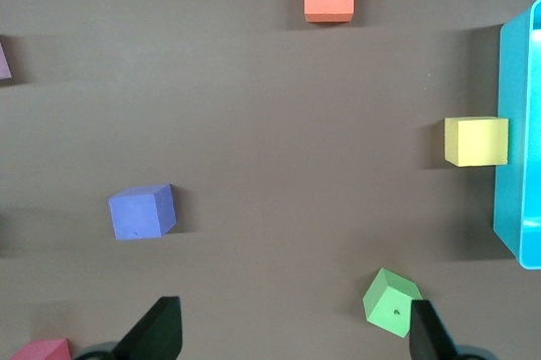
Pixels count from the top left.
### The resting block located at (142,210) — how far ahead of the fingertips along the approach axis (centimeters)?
About 35.1 centimeters.

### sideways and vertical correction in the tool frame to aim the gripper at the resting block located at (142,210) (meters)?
Left: 0.228 meters / down: 0.040 meters.

